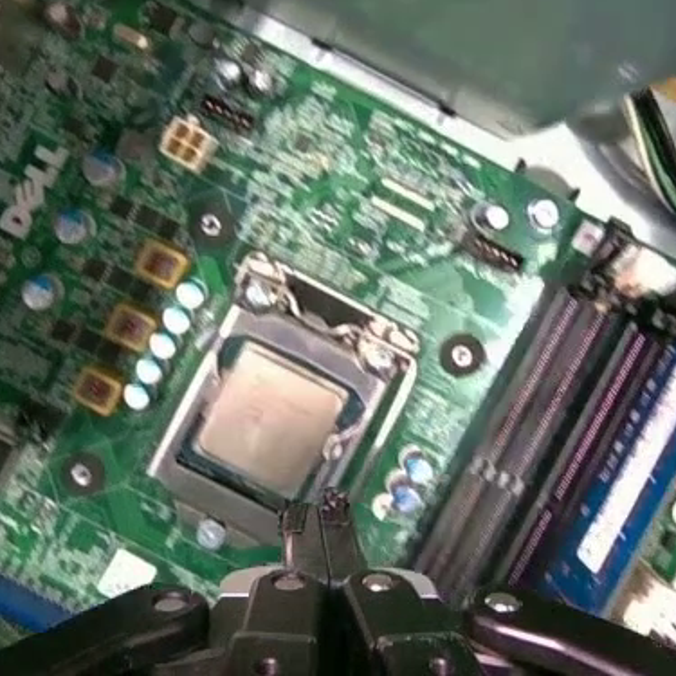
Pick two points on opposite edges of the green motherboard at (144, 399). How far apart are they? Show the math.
True span ≈ 16.0 cm
Opposite edges: (42, 599), (314, 68)
Apparent span = √((314 − 42)² + (599 − 68)²) = 597 px
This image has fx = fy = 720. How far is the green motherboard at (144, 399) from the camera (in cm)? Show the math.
Depth = focal length × true span ÷ apparent span = 720 × 16.0 ÷ 597 = 19.3 cm
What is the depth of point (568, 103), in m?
0.151
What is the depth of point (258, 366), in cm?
18.5
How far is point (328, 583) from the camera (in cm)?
11.5
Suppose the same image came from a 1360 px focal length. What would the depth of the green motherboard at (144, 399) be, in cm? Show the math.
Depth = focal length × true span ÷ apparent span = 1360 × 16.0 ÷ 597 = 36.4 cm
